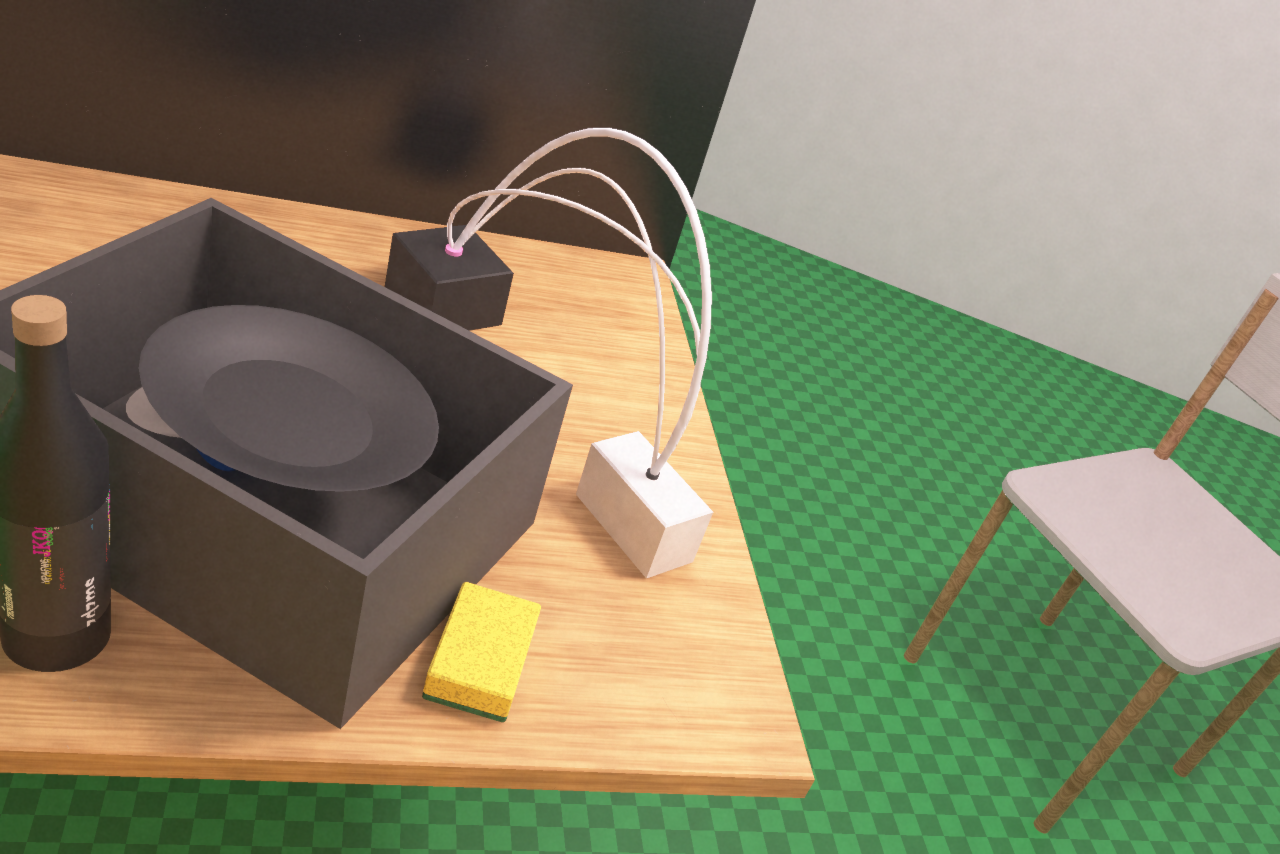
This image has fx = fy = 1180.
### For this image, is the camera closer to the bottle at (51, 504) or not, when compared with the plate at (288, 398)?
Yes

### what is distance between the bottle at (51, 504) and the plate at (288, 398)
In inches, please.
9.7 in

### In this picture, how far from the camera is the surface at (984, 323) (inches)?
134.9 in

